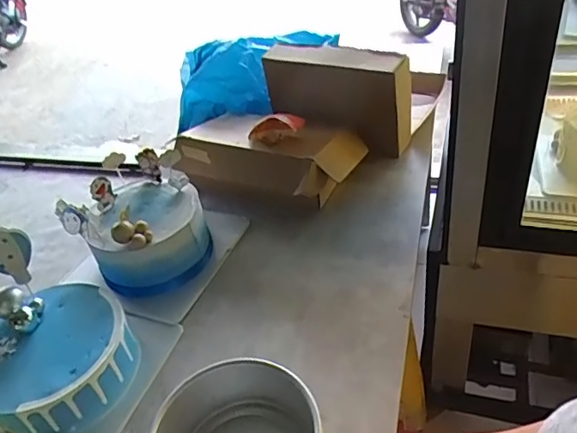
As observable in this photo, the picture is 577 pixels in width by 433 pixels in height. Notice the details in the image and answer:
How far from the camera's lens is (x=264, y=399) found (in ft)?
2.17

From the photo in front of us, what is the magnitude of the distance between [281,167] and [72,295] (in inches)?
16.07

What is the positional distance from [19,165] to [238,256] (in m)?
2.11

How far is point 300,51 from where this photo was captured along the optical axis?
1070mm

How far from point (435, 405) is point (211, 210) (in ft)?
2.41

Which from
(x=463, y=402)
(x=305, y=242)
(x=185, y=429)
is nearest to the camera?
(x=185, y=429)

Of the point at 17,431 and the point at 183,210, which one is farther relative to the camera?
the point at 183,210

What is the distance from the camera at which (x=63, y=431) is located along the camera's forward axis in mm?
687

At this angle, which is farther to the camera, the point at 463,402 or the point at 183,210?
the point at 463,402

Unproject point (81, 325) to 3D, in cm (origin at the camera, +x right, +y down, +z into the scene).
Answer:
(-29.3, 15.4, 74.5)

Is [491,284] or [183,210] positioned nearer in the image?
[183,210]

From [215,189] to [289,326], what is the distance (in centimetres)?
34.1

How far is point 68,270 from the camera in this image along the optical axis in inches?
86.17

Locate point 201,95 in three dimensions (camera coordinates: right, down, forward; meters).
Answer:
(-0.198, -0.274, 1.190)

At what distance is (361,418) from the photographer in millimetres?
662

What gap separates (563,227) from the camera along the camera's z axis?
0.89 m

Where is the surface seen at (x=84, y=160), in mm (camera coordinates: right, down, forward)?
(-1042, -287, 2678)

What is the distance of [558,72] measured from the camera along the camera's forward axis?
1398mm

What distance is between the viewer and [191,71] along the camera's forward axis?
1.31 m

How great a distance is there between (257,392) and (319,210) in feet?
1.34

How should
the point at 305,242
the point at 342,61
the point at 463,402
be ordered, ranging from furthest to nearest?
1. the point at 463,402
2. the point at 342,61
3. the point at 305,242

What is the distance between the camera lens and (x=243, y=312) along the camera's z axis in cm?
82.4

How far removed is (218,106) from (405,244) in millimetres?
557
